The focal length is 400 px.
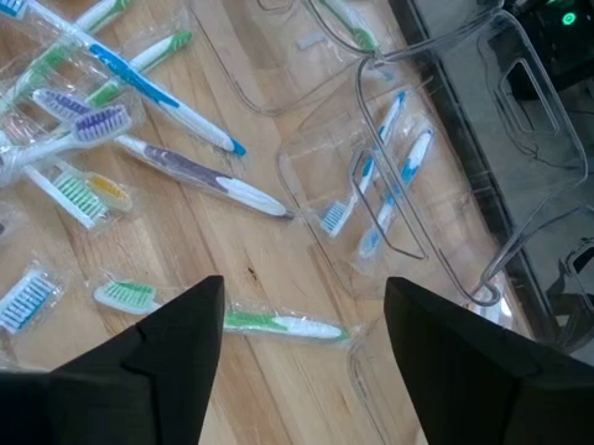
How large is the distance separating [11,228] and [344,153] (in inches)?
10.22

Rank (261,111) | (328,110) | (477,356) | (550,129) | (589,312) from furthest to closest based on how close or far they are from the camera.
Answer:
(589,312), (550,129), (328,110), (261,111), (477,356)

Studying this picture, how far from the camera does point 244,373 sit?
10.28 inches

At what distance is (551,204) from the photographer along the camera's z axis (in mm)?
388

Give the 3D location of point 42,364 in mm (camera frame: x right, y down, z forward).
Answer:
(-132, 74, 198)

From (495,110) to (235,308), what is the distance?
348mm

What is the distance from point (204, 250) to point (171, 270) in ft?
0.087

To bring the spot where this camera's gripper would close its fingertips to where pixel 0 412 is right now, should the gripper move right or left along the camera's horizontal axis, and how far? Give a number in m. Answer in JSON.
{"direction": "left", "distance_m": 0.029}

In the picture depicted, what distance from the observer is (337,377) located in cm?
30.3

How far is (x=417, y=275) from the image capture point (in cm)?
38.0

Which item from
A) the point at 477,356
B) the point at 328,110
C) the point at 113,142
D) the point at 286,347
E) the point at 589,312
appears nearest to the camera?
the point at 477,356

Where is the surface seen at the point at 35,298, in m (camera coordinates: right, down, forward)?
(-0.135, 0.039, 0.197)

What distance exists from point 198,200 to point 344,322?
148mm

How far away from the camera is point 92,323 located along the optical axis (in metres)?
0.216

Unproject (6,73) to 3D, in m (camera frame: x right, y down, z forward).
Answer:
(-0.164, -0.084, 0.214)

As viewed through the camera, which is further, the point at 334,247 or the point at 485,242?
the point at 485,242

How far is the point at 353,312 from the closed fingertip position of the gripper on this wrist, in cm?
22.7

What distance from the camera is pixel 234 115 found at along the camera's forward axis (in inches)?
12.01

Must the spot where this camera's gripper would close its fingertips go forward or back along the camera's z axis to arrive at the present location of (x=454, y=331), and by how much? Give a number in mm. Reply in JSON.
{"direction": "back", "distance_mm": 34}

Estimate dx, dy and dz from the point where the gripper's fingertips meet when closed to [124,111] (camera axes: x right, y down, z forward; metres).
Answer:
(-0.094, -0.077, 0.097)

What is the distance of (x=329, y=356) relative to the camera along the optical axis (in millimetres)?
303

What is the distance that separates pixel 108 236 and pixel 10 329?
0.069 m

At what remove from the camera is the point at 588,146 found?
2.975 m

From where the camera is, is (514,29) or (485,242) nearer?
(514,29)

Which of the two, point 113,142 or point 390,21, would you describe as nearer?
point 113,142

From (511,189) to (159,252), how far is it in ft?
1.258

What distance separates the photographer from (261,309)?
11.02 inches
